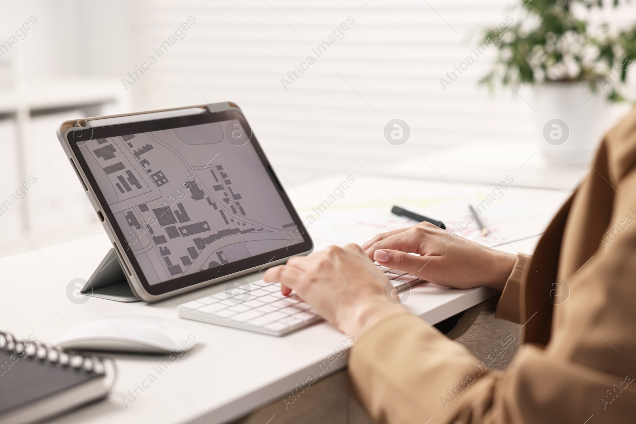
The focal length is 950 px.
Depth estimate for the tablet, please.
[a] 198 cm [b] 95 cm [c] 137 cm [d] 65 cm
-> [b] 95 cm
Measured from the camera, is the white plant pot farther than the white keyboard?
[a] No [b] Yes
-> [b] Yes
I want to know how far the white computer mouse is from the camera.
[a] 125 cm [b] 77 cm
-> [b] 77 cm
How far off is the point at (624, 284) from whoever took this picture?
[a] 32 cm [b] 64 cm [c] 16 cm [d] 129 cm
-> [b] 64 cm
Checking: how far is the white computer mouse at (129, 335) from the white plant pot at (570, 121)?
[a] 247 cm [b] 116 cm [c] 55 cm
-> [b] 116 cm
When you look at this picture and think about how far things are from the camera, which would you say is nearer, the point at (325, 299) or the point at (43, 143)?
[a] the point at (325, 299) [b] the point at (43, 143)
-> [a] the point at (325, 299)
